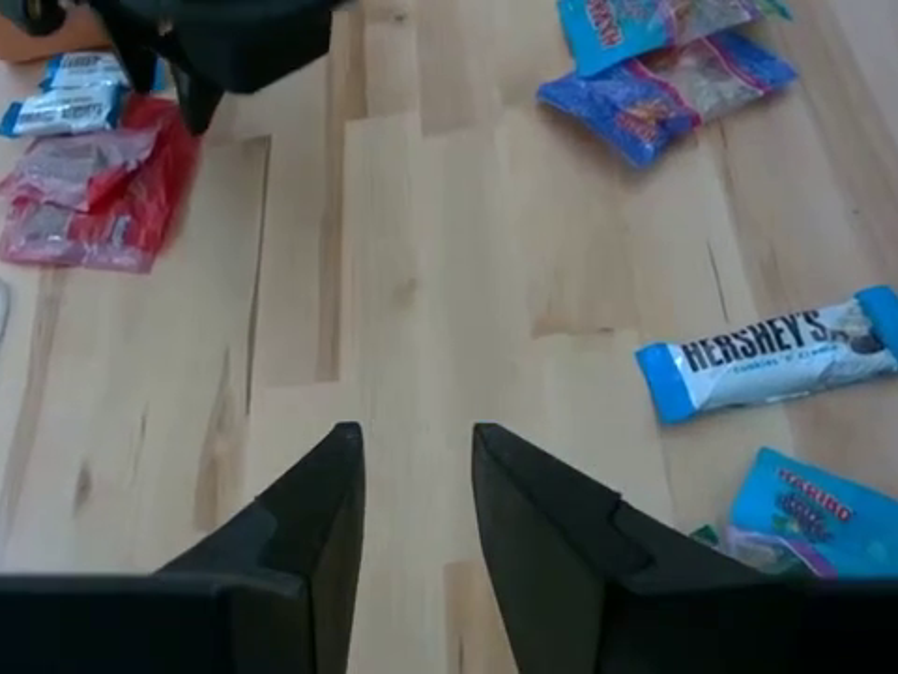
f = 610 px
**Question:** Would a rule saying the gripper must be to the right of the blue packet near (x=661, y=94), in the camera's view, be satisfied?
**Answer:** No

**Question:** If the blue packet near (x=661, y=94) were mistakenly moved to exactly where the candy near (x=805, y=352) is, would it shift to the right or left?
**Answer:** Right

